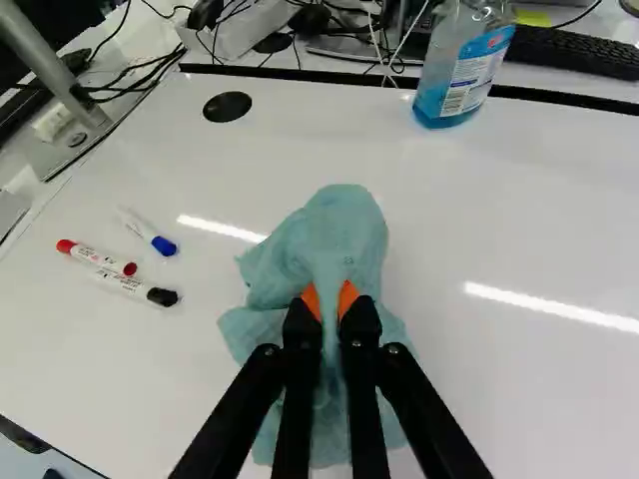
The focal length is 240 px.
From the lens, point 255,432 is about 11 cm away.
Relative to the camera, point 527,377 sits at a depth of 21 cm.
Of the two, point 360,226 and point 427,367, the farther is point 427,367.
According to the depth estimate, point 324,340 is 12 cm from the camera.
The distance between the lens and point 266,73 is 47 cm.
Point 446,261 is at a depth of 27 cm.
